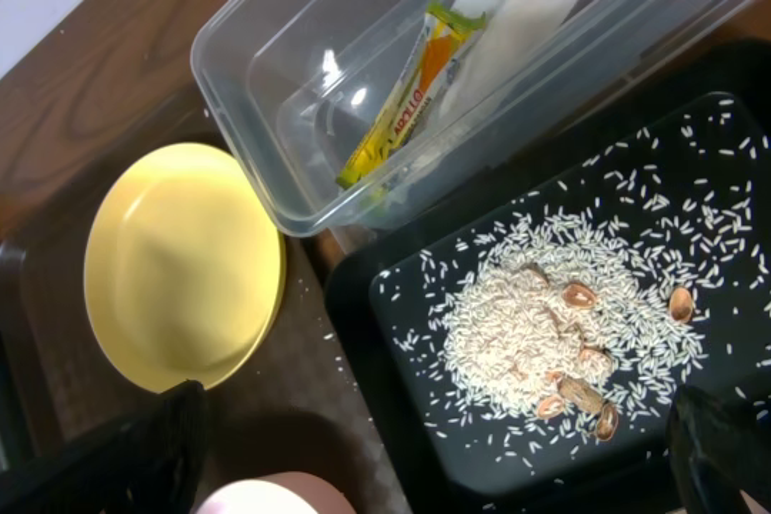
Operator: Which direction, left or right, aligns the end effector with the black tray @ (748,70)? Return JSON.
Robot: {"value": "right"}
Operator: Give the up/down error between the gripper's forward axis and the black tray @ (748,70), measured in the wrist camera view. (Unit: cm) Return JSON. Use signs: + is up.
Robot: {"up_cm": 5.9}
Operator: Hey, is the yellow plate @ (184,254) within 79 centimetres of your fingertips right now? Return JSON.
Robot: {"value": true}
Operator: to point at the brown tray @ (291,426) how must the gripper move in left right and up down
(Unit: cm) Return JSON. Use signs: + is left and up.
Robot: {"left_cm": 9.9, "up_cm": -17.0}
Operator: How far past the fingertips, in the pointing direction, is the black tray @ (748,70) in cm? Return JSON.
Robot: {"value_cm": 18.9}
